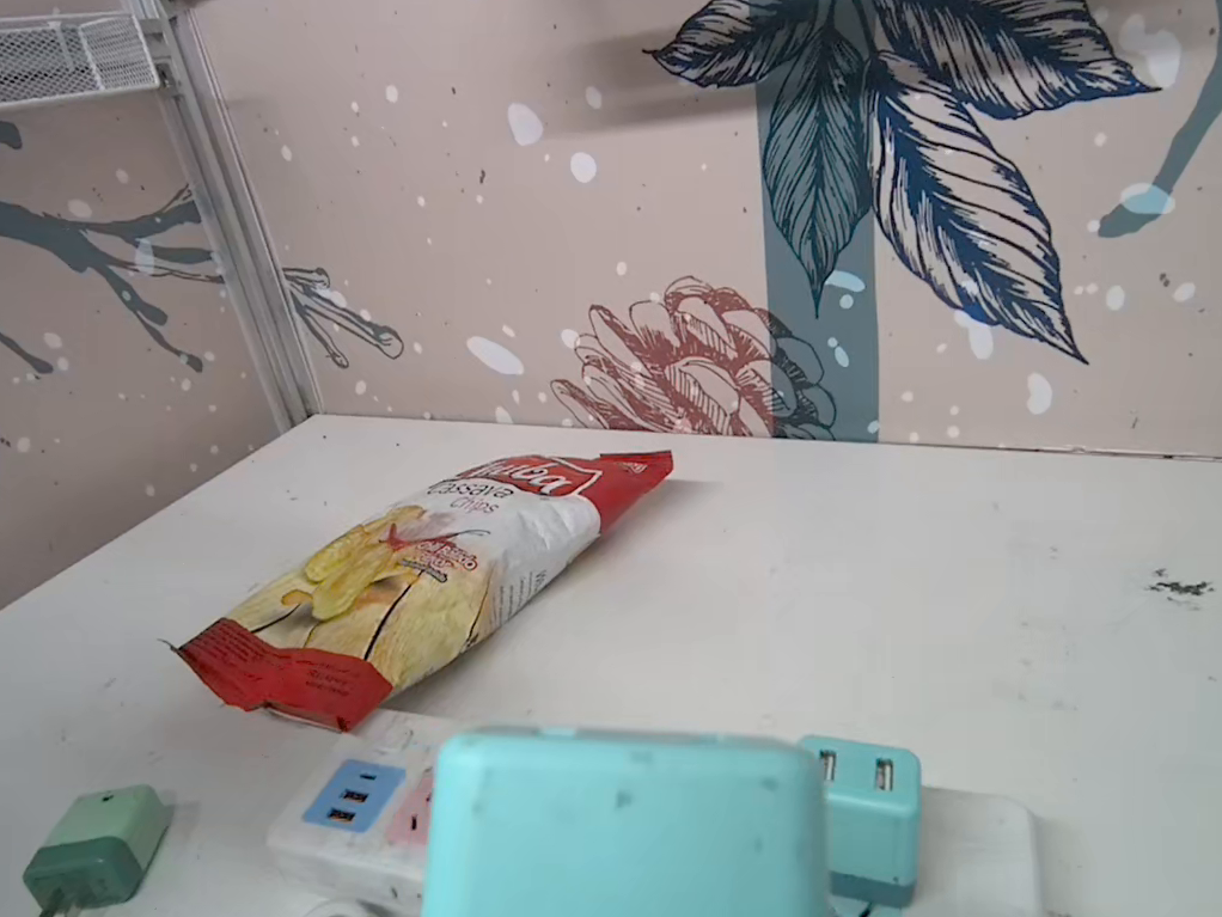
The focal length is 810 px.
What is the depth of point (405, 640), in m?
0.413
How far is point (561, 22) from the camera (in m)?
0.628
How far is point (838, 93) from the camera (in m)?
0.567
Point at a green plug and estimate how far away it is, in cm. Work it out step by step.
Position in the image: (85, 872)
Endpoints: (56, 826), (139, 887)
Span in pixels = sqrt((139 - 56)^2 + (887 - 826)^2) = 103 px
Physical span: about 4.7 cm
Depth = focal length * physical span / span in pixels = 810 * 4.7 / 103 = 37.0 cm
